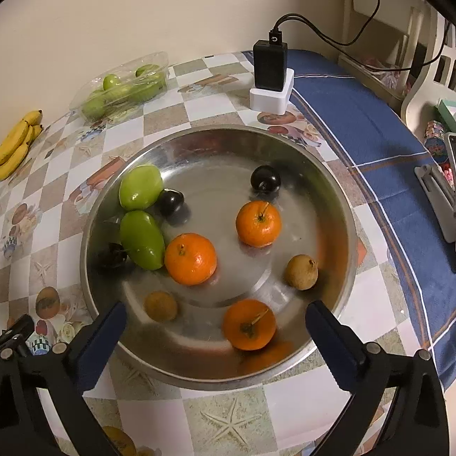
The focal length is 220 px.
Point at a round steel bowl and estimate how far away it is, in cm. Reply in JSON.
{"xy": [210, 163], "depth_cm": 21.7}
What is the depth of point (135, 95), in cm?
27.9
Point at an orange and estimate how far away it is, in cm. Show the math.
Location: (190, 257)
Opposite edges: (178, 235), (202, 282)
Span in the image = sqrt((202 - 178)^2 + (282 - 235)^2) = 53 px
True span ≈ 3.9 cm
Distance from the camera = focal length * true span / span in the image = 220 * 3.9 / 53 = 16.2 cm
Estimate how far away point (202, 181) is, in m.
0.21
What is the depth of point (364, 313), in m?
0.14
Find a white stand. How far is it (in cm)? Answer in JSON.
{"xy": [270, 102], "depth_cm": 23.0}
